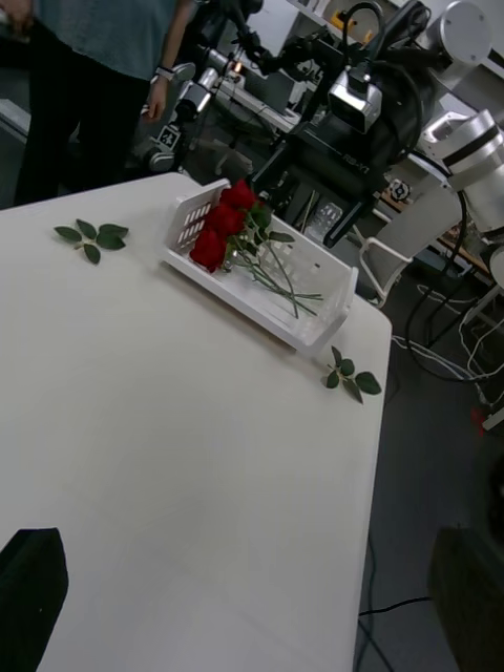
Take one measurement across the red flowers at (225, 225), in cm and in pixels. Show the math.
Real span: about 7.2 cm
Edge pixels: (207, 215), (238, 233)
Span in pixels = sqrt((238 - 207)^2 + (233 - 215)^2) = 36 px
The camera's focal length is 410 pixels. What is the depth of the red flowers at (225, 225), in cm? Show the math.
Depth = focal length * real span / span in pixels = 410 * 7.2 / 36 = 82.0 cm
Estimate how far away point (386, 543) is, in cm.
162.5
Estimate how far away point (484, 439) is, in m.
2.56
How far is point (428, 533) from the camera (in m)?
1.77
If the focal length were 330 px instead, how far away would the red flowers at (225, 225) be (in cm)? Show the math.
Depth = focal length * real span / span in pixels = 330 * 7.2 / 36 = 66.0 cm
